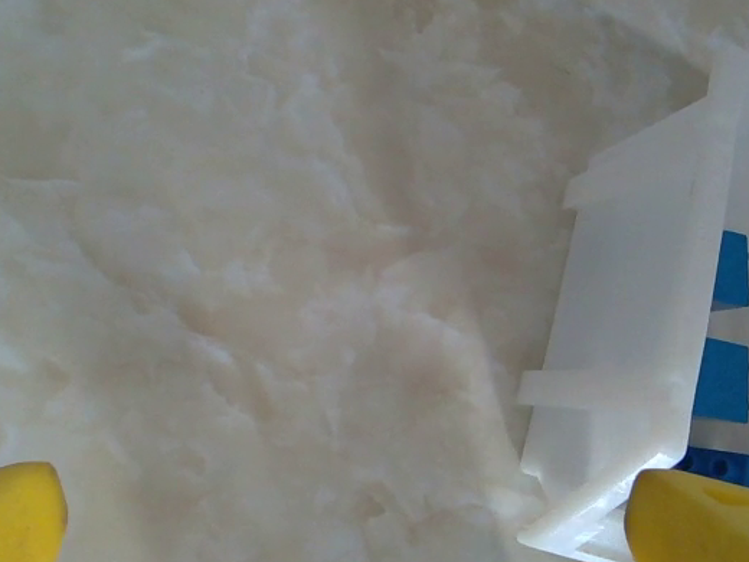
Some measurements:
* **depth at the blue bricks at <732, 371>:** 0.227 meters
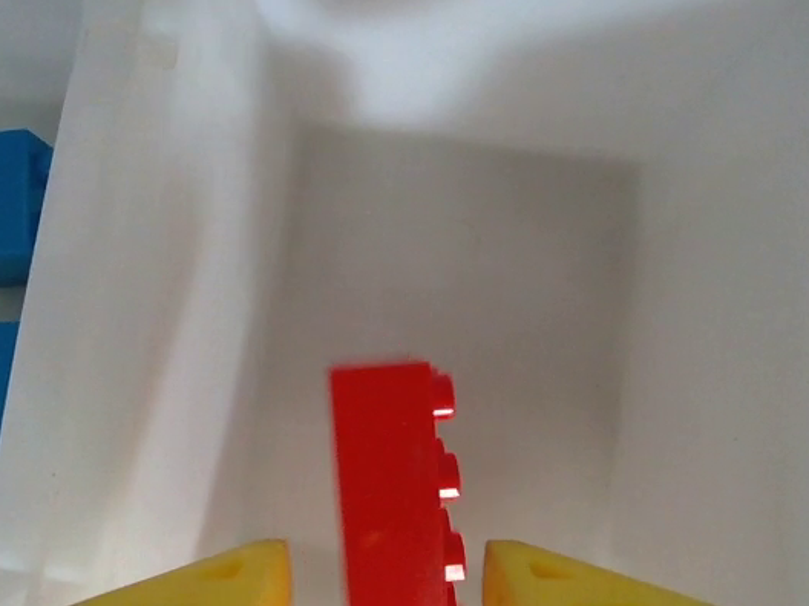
* **depth at the red lego at <391, 522>:** 0.093 meters
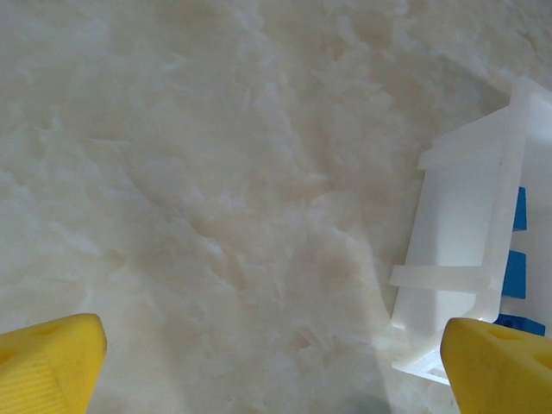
* **depth at the containers at <461, 233>:** 0.196 meters
